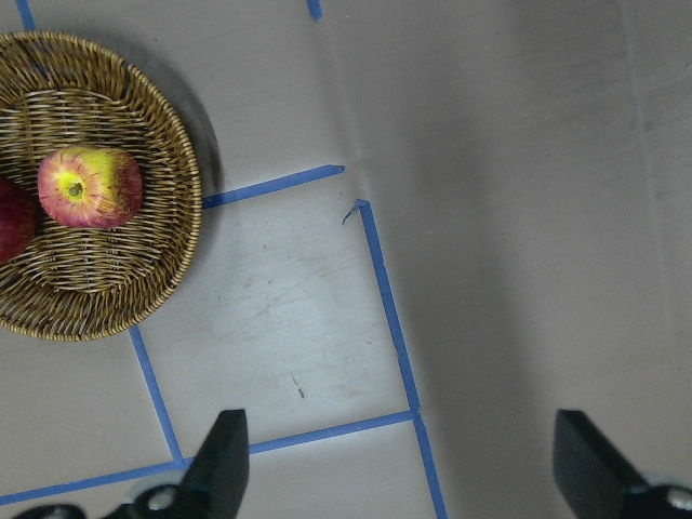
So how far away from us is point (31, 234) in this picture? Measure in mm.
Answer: I'd estimate 429 mm.
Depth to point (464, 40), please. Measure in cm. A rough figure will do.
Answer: 41 cm or so.
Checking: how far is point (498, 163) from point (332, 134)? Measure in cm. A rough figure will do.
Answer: It's about 14 cm.
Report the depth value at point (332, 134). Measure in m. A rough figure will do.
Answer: 0.43 m, roughly.
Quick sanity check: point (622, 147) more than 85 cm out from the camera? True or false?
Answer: false
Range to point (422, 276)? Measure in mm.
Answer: Estimated at 449 mm.
